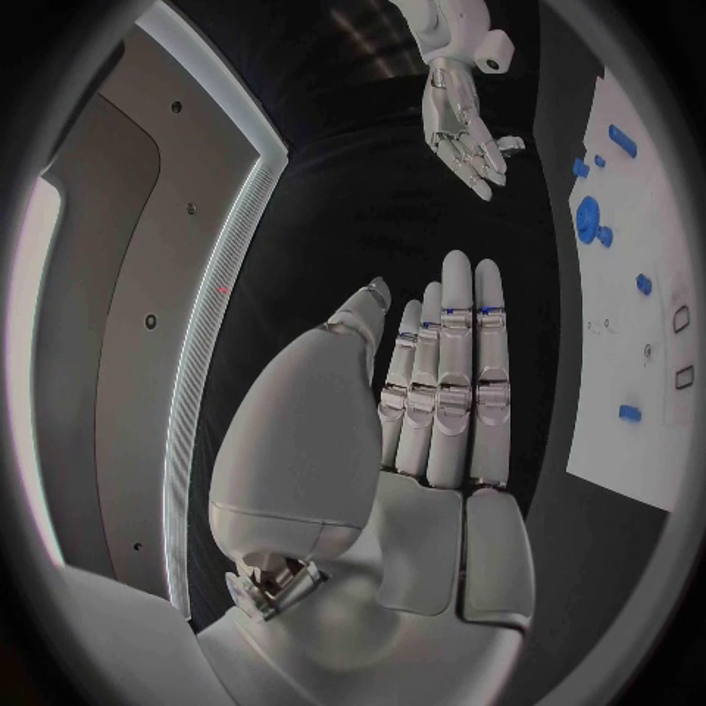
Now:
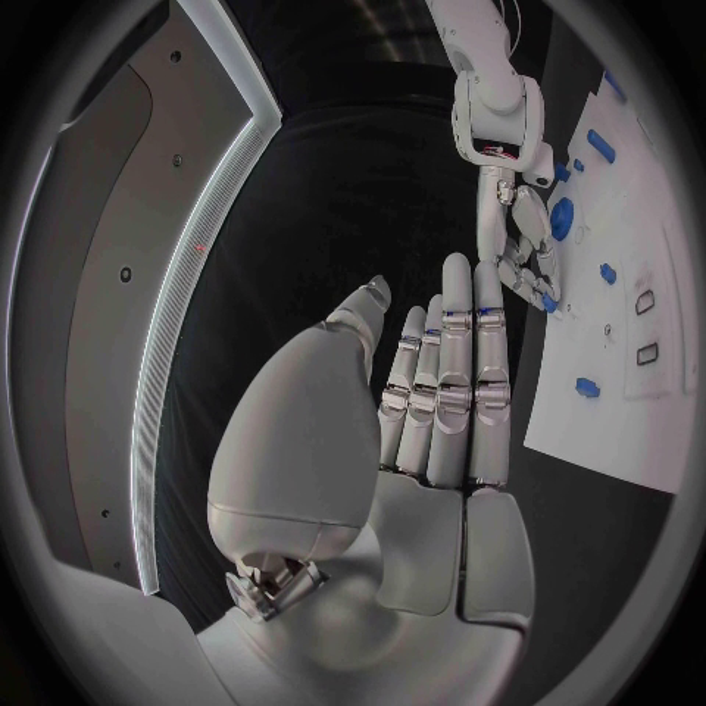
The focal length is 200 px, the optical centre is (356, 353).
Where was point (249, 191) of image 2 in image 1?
[264, 230]
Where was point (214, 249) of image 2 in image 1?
[234, 290]
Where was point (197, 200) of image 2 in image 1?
[215, 244]
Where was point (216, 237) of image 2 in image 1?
[236, 278]
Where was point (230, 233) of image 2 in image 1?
[249, 273]
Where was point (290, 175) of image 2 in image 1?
[303, 210]
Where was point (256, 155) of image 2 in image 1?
[268, 193]
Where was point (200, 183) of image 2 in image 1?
[216, 226]
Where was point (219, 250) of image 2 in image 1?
[240, 291]
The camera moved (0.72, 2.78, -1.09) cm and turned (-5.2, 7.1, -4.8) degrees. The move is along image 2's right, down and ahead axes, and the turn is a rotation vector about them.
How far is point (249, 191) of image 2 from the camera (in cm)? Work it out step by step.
Match in image 1: (264, 230)
Lens distortion: too large to triangulate
Depth by eye: about 100.4 cm
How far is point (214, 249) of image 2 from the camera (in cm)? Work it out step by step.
Match in image 1: (234, 290)
Lens distortion: too large to triangulate
Depth by eye: about 99.4 cm
